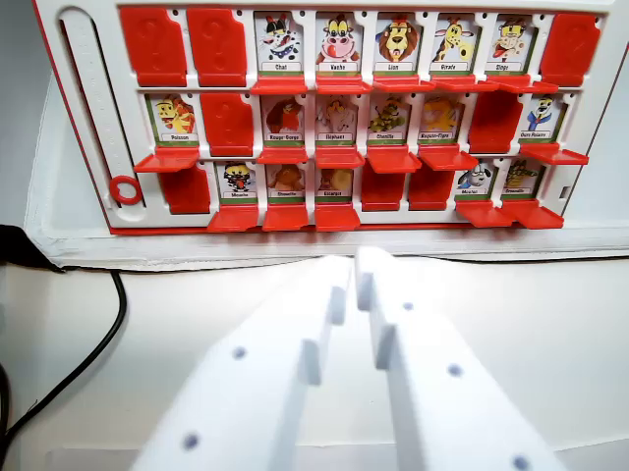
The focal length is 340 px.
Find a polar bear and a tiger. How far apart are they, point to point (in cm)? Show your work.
Polar bear: at (542, 118), depth: about 21.5 cm
Tiger: at (440, 120), depth: about 21.1 cm
Difference across the image: about 6.5 cm
Depth difference = 21.5 - 21.1 = 0.4 cm
Total distance = sqrt(difference across the image^2 + depth difference^2) = sqrt(6.5^2 + 0.4^2) = 6.5 cm
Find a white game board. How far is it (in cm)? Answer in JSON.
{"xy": [88, 118], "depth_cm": 19.6}
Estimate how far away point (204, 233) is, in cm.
24.1
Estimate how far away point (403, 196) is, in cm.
23.0
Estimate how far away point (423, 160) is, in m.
0.207
